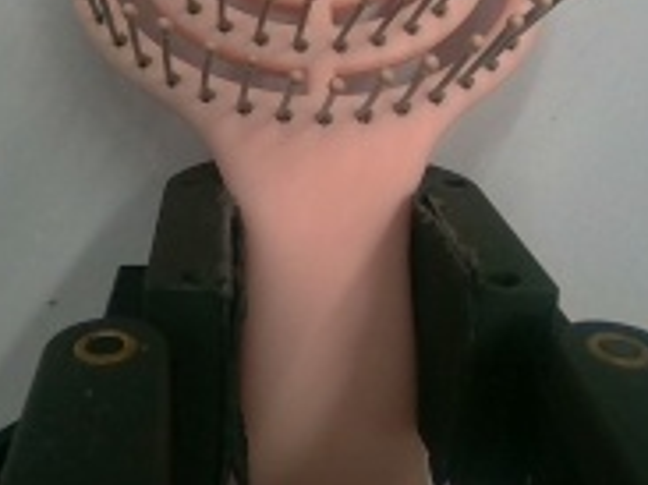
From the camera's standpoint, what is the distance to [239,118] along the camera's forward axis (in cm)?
8.5

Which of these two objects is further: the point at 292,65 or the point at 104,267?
the point at 104,267

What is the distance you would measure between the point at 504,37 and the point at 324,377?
44 millimetres

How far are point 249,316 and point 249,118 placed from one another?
2.2cm

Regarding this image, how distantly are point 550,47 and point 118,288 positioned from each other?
0.08 meters

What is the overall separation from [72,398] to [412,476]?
42mm

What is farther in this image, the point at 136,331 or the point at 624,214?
the point at 624,214

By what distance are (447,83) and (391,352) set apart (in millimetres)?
31

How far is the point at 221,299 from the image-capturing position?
2.92 inches

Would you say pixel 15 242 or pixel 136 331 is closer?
pixel 136 331

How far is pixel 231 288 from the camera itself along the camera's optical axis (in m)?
0.08

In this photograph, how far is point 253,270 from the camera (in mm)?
87

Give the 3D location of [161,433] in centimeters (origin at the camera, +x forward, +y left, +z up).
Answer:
(6.1, 1.3, -1.5)

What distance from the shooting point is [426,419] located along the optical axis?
0.09m

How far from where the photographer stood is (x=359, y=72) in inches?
3.43

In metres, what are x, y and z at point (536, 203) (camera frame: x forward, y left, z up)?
(0.121, -0.032, 0.006)

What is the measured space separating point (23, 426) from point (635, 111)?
10.3 cm

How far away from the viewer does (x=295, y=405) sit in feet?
0.28

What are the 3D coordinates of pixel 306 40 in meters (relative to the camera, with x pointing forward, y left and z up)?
(0.085, 0.002, 0.023)

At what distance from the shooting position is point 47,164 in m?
0.11

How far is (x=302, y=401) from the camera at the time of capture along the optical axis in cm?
8.6
